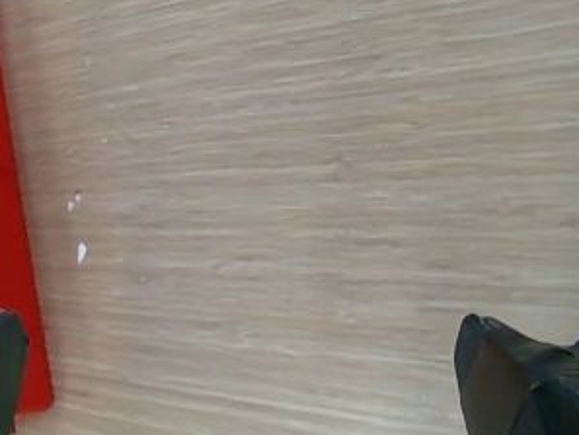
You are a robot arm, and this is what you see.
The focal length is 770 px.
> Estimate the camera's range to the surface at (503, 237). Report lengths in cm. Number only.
41.2
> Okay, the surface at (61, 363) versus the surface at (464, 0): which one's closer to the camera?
surface at (464, 0)
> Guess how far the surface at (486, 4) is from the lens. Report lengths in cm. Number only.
43.3
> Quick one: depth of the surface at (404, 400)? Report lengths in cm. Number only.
43.2
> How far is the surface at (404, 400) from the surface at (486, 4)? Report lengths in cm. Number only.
22.6
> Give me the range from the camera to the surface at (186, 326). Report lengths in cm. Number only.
52.7
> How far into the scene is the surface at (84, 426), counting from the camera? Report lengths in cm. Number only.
57.2
